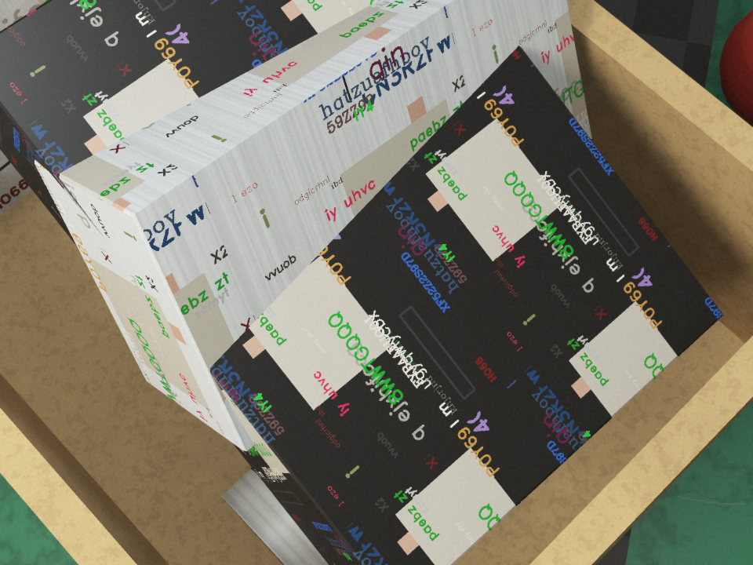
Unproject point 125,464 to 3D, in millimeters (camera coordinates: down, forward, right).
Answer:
(76, 502, -104)

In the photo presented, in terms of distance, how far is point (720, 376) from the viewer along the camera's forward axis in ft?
1.257

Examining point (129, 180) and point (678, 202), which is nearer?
point (129, 180)

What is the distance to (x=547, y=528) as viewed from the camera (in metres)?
0.484

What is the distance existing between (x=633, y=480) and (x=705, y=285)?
0.491ft

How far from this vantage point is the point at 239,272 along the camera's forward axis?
1.166 feet

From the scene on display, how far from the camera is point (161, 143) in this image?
354 millimetres

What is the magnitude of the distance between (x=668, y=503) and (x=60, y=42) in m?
0.296

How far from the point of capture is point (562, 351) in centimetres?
39.1

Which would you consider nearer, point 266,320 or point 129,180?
point 129,180

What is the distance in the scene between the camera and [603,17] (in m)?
0.432

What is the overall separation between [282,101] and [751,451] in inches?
10.26

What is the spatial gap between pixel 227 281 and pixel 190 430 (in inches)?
6.61

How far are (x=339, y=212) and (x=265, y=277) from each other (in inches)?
1.25

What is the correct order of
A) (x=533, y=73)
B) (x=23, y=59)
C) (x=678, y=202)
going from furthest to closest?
(x=678, y=202)
(x=533, y=73)
(x=23, y=59)

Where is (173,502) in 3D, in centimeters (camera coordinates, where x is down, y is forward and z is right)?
(9.0, 49.5, -8.3)

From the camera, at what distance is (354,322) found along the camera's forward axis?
374 mm

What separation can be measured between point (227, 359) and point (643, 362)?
0.138m

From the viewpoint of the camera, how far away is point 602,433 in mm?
497

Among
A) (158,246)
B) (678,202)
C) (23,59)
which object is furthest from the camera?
(678,202)

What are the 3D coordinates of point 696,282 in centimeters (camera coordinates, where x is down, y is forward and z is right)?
(0.0, 40.8, 10.8)

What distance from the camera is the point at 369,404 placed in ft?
1.218
